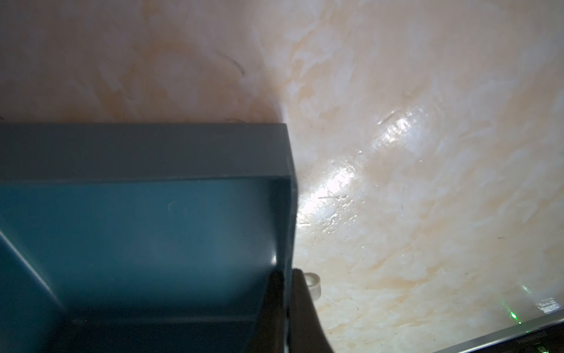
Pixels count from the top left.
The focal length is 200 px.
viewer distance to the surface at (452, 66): 101 millimetres.
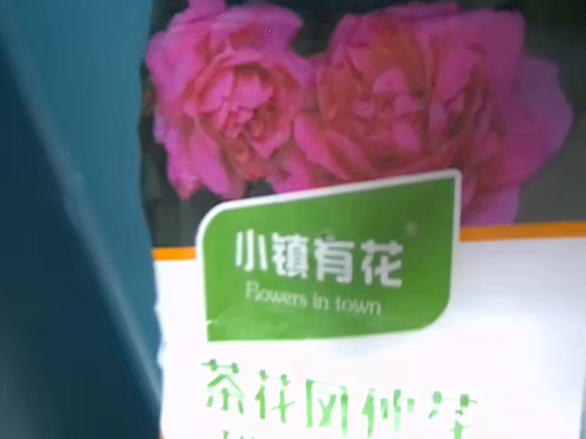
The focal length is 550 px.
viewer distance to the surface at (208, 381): 136 millimetres.
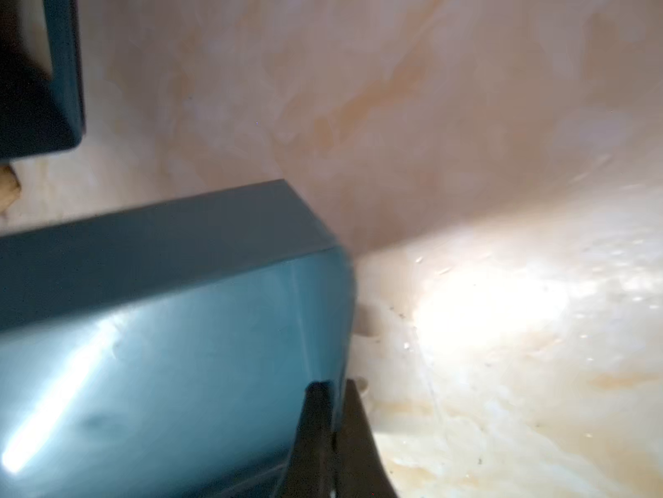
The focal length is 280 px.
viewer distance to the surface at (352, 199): 121 millimetres.
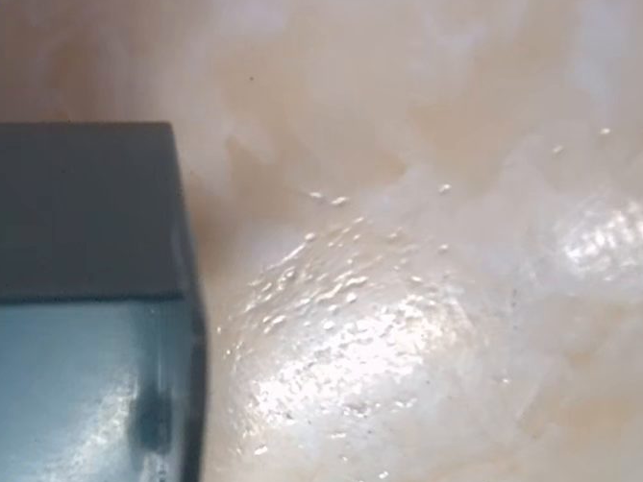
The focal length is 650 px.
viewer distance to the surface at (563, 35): 143 millimetres.
